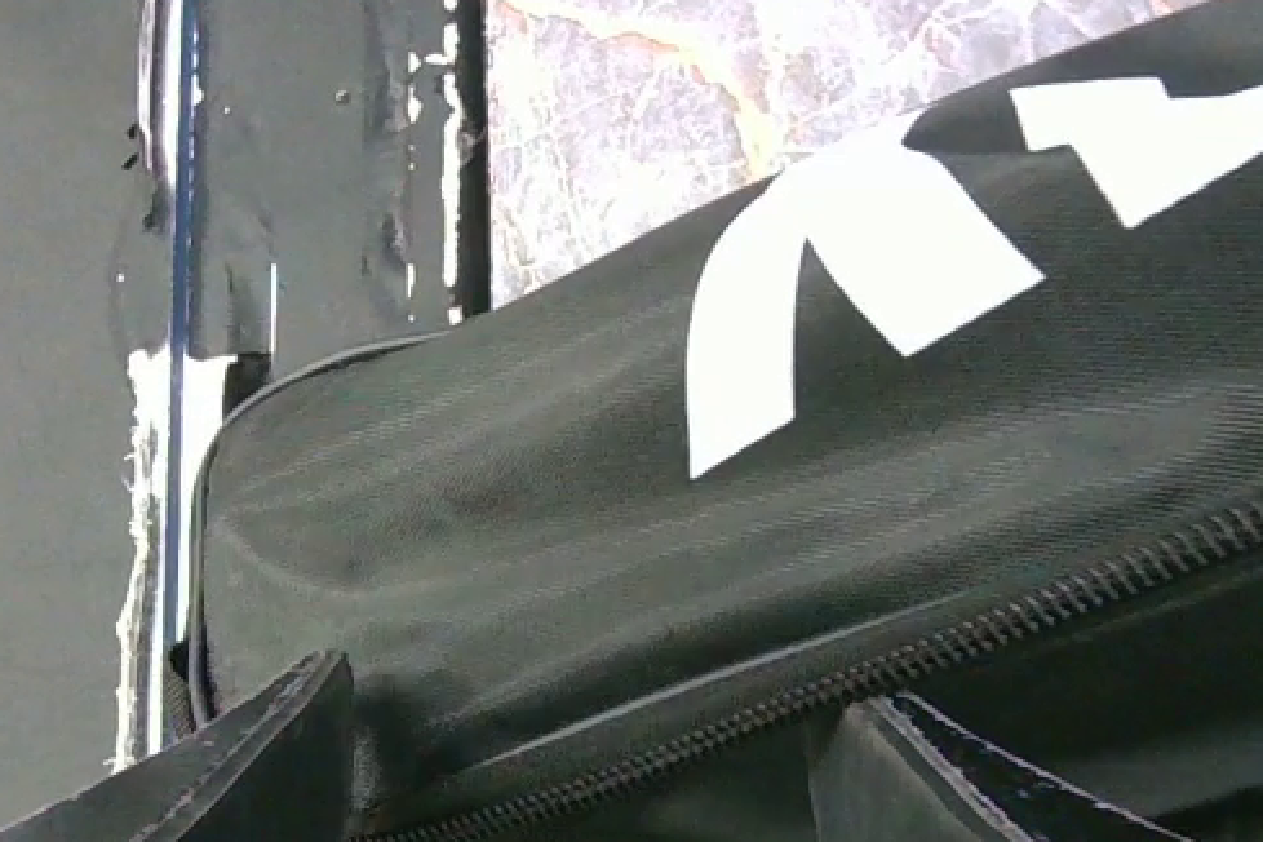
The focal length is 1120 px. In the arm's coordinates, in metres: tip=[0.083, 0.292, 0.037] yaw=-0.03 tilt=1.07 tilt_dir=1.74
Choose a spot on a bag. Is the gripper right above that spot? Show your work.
Bag: at (1124, 422)
Spot straight below the gripper: (579, 669)
Offset right in the image ~ 0.066 m
Offset up in the image ~ 0.024 m
Image right, in the arm's axes = (cos(yaw), sin(yaw)) = (cos(-0.03), sin(-0.03)) = (1.000, -0.030)
Image up, in the arm's axes = (-sin(yaw), cos(yaw)) = (0.030, 1.000)
Move = offset right * image right + offset up * image up = 0.066 * (1.000, -0.030) + 0.024 * (0.030, 1.000) = (0.067, 0.022) m
Target = tip + move = (0.083, 0.292) + (0.067, 0.022) = (0.150, 0.314) m
Distance to move = sqrt(0.067**2 + 0.022**2) = 0.071 m
Lined up (within 0.02 m)? 0.071 >= 0.02, so no
